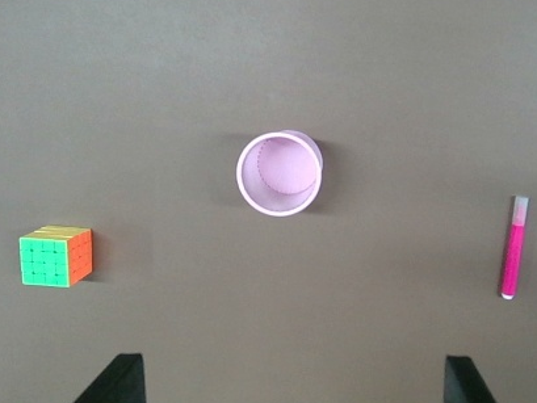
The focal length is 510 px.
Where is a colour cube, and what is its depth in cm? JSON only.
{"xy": [55, 255], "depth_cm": 60.9}
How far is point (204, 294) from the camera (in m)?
0.673
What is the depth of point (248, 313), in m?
0.675
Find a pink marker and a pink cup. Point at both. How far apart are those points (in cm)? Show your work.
Pink marker: at (520, 209), depth ≈ 62.7 cm
Pink cup: at (280, 164), depth ≈ 63.1 cm
Offset across the image ≈ 30.2 cm
Depth offset = 63.1 − 62.7 = 0.4 cm
Straight-line distance = √(offset across the image² + depth offset²) = √(30.2² + 0.4²) = 30.2 cm
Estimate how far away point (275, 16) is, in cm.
60.5
